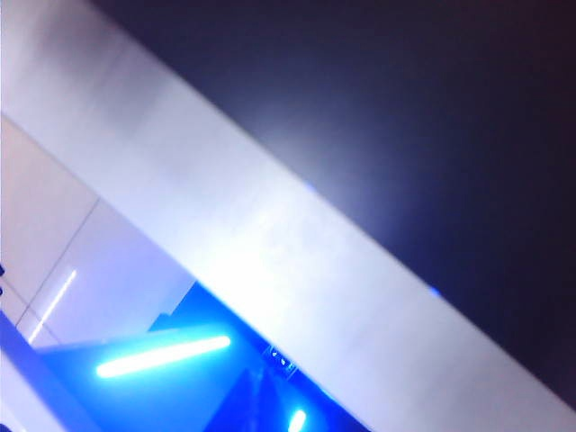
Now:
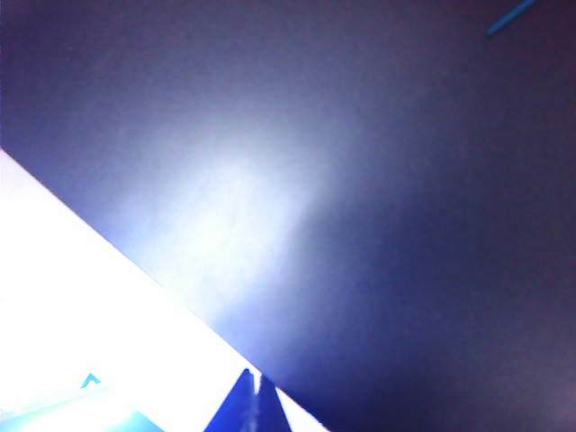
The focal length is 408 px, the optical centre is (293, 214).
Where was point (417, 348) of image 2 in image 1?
[508, 215]
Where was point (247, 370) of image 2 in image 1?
on the gripper
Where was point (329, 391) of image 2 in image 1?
[431, 247]
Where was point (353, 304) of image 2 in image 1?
[456, 180]
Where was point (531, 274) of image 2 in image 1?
out of view
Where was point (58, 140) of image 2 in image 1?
[222, 52]
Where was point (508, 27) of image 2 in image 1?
out of view
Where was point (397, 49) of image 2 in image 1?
out of view
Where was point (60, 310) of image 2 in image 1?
[179, 219]
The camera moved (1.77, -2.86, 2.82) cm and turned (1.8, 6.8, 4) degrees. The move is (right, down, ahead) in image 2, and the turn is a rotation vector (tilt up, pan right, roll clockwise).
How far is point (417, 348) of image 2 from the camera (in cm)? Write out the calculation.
In image 1: (508, 215)
Lens distortion: small
With the camera's turn undone = (508, 215) rotated by (-1.8, -6.8, -4) degrees = (450, 215)
Parallax in y = 215 − 348 = -133 px
Pixels from centre = 215 − 214 = 1 px
Depth = (focal length × move down − pixels from centre × move ahead) ÷ parallax = (408 × (-2.86) − 1 × 2.82) ÷ (-133) = (-1166.88 − 2.82) ÷ (-133) = -1169.7 ÷ (-133) = 8.8 cm
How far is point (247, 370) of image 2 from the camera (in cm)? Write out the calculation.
In image 1: it moves with the camera, so can't triangulate
Depth ≈ 9.3 cm
